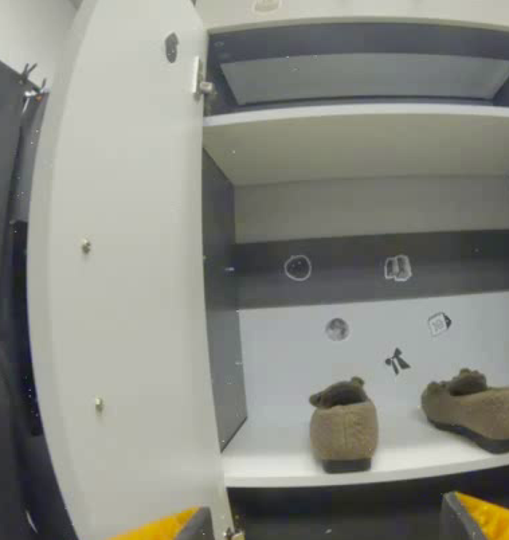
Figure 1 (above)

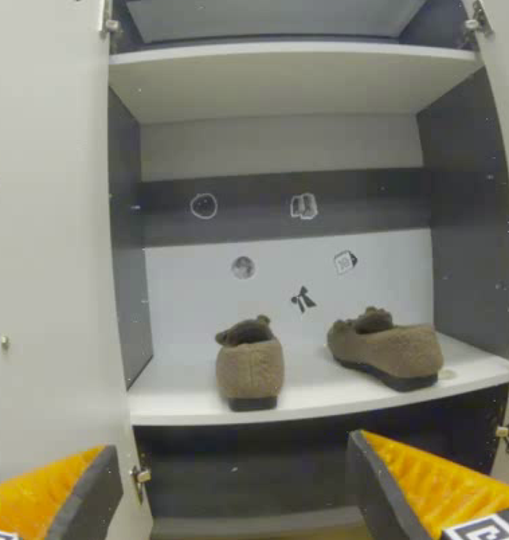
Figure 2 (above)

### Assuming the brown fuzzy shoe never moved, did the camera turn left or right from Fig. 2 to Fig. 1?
left

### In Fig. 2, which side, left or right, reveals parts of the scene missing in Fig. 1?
right

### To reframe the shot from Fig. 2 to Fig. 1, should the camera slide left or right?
left

